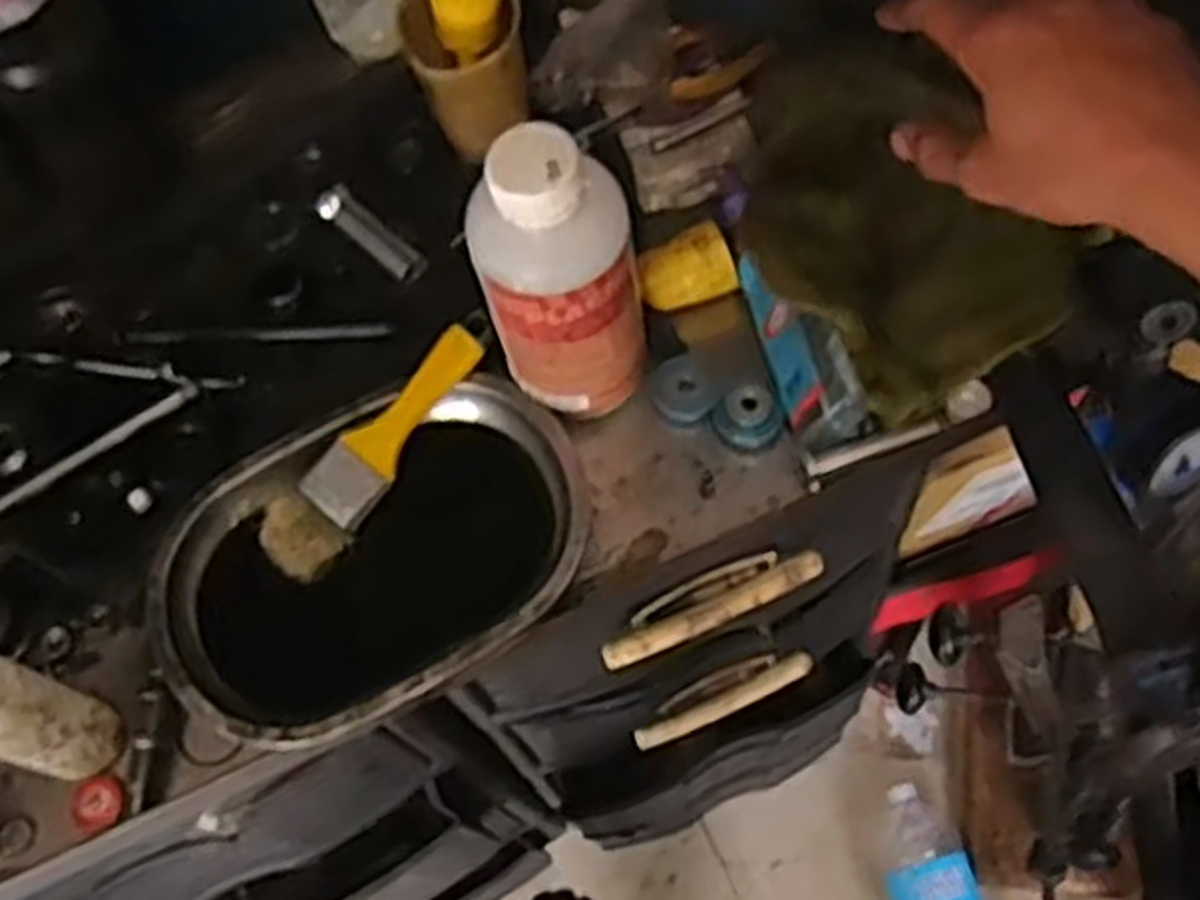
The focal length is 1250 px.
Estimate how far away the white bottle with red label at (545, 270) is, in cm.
59.0
